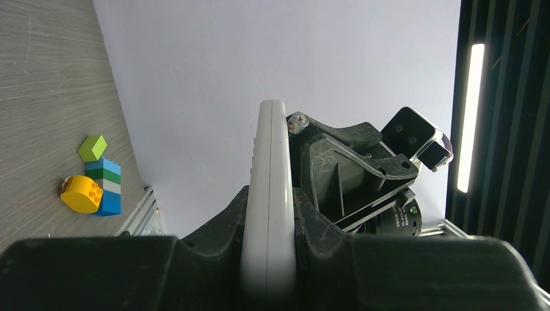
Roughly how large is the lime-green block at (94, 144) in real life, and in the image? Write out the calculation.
Physical span ≈ 5.6 cm
Edge pixels: (84, 161), (101, 135)
Apparent span = √((101 − 84)² + (161 − 135)²) = 31 px
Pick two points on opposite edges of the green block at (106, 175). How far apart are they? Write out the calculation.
Physical span ≈ 6.1 cm
Edge pixels: (86, 171), (120, 178)
Apparent span = √((120 − 86)² + (178 − 171)²) = 35 px
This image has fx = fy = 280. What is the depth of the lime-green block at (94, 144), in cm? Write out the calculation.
Depth = focal length × physical span ÷ apparent span = 280 × 5.6 ÷ 31 = 50.6 cm
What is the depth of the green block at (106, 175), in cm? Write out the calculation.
Depth = focal length × physical span ÷ apparent span = 280 × 6.1 ÷ 35 = 48.8 cm
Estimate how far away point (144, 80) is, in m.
0.70
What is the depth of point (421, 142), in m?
0.26
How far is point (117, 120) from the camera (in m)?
0.65
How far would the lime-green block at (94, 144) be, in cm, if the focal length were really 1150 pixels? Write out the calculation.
Depth = focal length × physical span ÷ apparent span = 1150 × 5.6 ÷ 31 = 207.7 cm
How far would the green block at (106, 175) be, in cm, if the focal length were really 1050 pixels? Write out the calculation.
Depth = focal length × physical span ÷ apparent span = 1050 × 6.1 ÷ 35 = 183.0 cm
